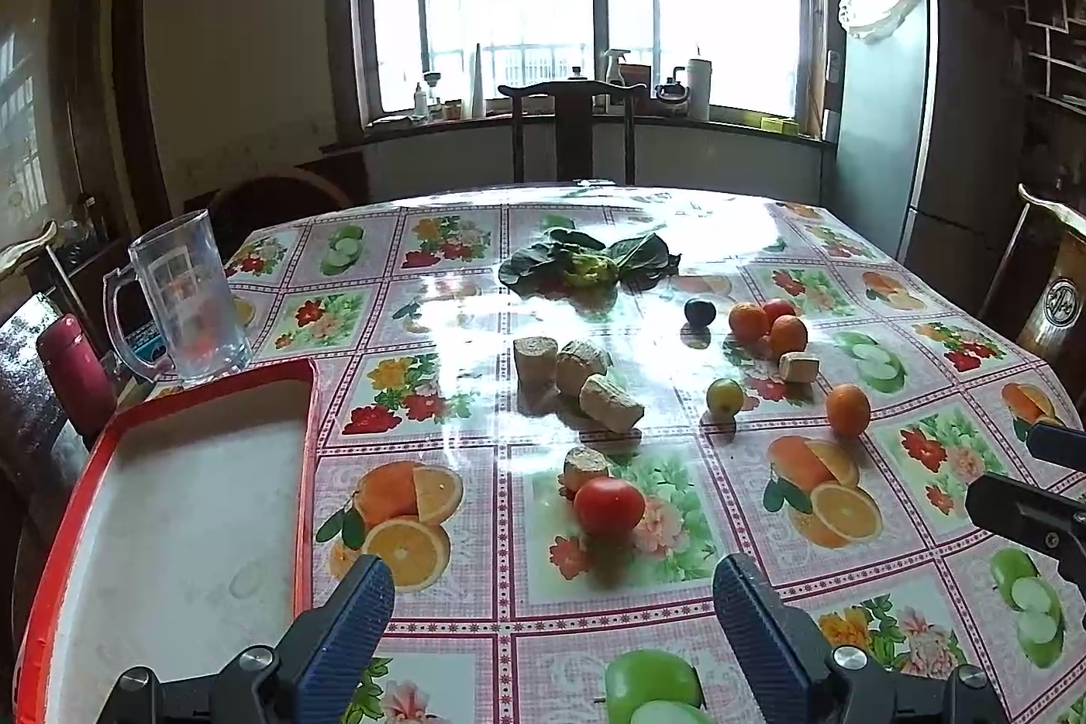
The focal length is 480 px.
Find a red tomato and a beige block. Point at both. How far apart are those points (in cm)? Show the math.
Red tomato: pixel (609, 505), depth: about 22.5 cm
Beige block: pixel (800, 368), depth: about 32.6 cm
Offset across the image: about 18.1 cm
Depth offset = 32.6 - 22.5 = 10.1 cm
Straight-line distance = sqrt(offset across the image^2 + depth offset^2) = sqrt(18.1^2 + 10.1^2) = 20.7 cm
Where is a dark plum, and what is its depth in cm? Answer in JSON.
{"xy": [699, 312], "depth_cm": 38.7}
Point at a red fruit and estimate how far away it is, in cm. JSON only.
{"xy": [780, 306], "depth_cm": 37.9}
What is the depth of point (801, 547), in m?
0.23
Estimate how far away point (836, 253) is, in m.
0.49
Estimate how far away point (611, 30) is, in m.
1.27
